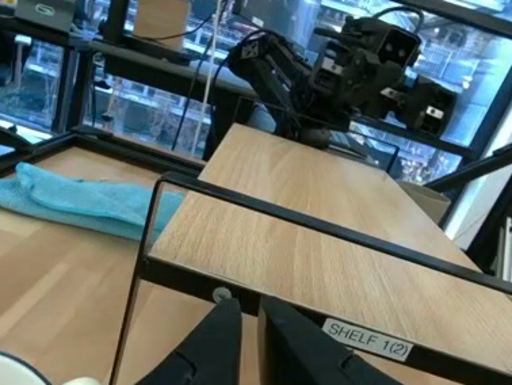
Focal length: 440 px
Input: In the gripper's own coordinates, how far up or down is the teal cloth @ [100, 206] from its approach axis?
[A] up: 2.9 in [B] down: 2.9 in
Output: [B] down: 2.9 in
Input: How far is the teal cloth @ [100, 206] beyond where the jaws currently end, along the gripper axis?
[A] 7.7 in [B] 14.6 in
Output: [B] 14.6 in
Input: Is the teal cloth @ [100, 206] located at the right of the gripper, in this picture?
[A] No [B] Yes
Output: [A] No
